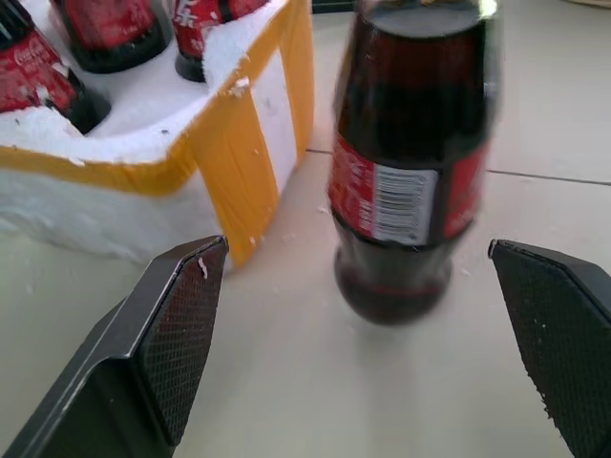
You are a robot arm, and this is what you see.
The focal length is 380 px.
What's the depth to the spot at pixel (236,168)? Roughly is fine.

It's 0.17 m away.

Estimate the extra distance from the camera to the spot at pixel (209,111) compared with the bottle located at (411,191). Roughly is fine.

Approximately 0.03 m.

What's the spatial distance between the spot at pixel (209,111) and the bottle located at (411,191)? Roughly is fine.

approx 0.08 m

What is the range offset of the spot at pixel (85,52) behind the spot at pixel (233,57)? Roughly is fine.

Roughly 0.06 m.

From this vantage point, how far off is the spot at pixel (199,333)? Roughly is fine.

About 0.08 m from the camera.

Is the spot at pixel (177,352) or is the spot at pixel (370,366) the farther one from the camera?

The spot at pixel (370,366) is further away.

